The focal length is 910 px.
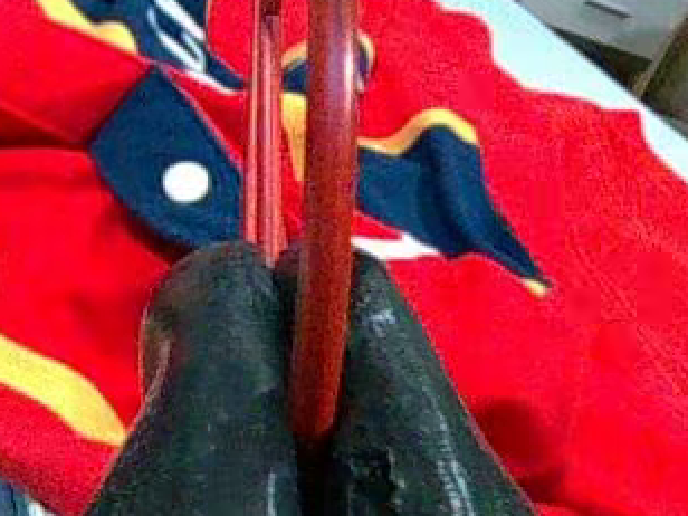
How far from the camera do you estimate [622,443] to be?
30.5 centimetres

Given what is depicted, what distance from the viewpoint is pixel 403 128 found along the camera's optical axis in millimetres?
489

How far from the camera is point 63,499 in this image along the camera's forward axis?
0.201m

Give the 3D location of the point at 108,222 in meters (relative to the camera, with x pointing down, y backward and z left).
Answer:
(-0.011, -0.270, 0.072)

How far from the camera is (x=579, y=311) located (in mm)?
411

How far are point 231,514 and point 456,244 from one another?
1.158 feet

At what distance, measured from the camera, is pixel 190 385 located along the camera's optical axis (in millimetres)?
68

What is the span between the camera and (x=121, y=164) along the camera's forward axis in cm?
28.3

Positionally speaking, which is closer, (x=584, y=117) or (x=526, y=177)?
(x=526, y=177)

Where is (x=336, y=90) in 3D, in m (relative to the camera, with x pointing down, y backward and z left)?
(-0.013, -0.069, 0.001)

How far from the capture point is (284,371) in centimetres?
7.3

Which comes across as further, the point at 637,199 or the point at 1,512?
the point at 637,199

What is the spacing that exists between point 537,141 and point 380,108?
0.093m

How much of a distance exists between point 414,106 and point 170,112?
0.772 ft

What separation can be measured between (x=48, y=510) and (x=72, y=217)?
99 mm

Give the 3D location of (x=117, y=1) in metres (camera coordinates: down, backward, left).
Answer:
(-0.114, -0.395, 0.101)

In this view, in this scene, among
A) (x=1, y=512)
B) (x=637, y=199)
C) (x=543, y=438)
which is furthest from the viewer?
(x=637, y=199)

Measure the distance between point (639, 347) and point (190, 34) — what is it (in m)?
0.245

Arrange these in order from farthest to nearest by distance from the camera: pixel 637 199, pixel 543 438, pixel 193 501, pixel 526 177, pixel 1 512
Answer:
1. pixel 637 199
2. pixel 526 177
3. pixel 543 438
4. pixel 1 512
5. pixel 193 501

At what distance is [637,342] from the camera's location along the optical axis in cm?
41.9

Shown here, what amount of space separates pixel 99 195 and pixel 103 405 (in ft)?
0.239

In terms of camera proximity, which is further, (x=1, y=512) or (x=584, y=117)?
(x=584, y=117)

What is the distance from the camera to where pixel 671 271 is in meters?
0.505
